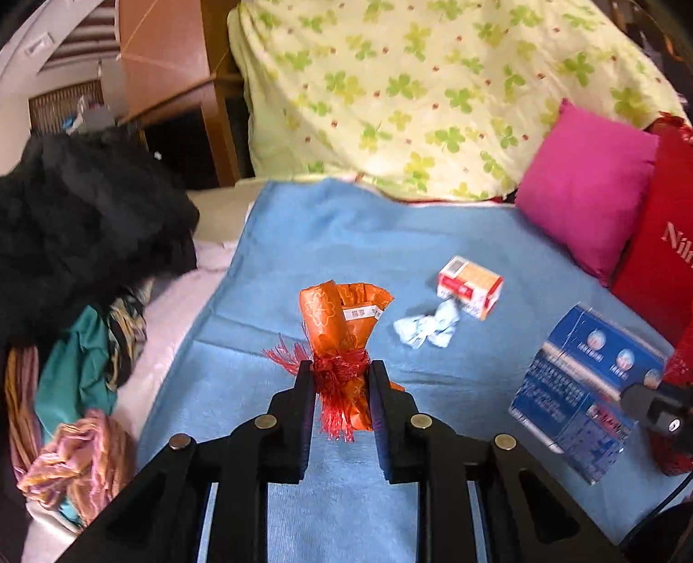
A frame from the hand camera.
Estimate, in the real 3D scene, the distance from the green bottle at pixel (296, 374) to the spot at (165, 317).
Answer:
This image doesn't seem to have a green bottle in it.
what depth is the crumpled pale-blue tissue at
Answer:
I'd say 33.8 cm.
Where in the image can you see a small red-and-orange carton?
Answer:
(471, 284)
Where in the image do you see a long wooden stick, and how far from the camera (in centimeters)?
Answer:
This photo doesn't show any long wooden stick.
